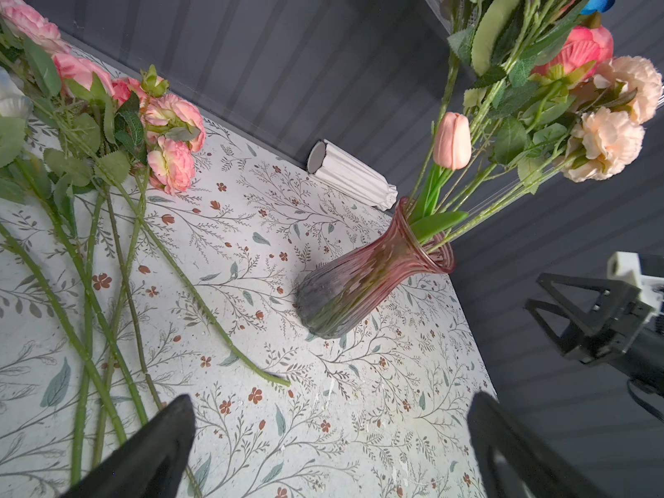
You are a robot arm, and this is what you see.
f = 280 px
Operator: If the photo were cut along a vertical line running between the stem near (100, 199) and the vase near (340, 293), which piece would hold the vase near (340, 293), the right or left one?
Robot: right
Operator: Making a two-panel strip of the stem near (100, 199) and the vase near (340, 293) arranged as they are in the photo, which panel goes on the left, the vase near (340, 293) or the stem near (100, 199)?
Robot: the stem
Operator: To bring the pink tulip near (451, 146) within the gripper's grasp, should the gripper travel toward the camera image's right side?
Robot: yes
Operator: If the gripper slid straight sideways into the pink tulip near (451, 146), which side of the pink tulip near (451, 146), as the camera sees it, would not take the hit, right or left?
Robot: right
